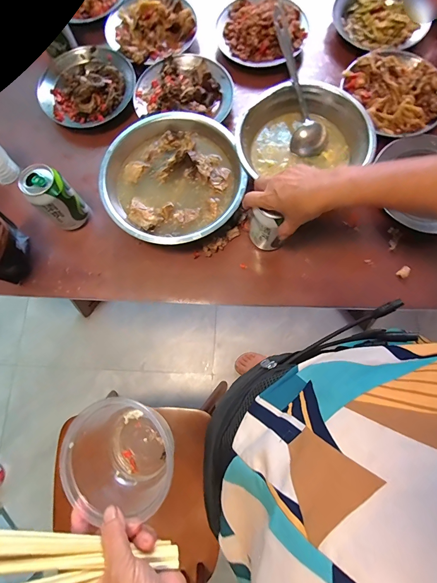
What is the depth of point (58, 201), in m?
0.49
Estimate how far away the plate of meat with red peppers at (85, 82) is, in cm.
62.5
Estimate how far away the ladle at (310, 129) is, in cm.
57.3
